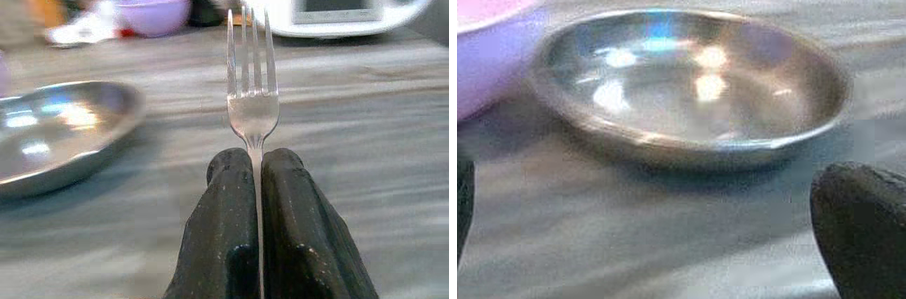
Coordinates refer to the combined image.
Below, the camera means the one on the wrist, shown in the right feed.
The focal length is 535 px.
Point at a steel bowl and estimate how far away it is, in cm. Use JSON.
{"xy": [689, 82], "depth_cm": 30.7}
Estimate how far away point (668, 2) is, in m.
0.458
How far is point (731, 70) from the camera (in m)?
0.312
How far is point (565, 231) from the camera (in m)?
0.213
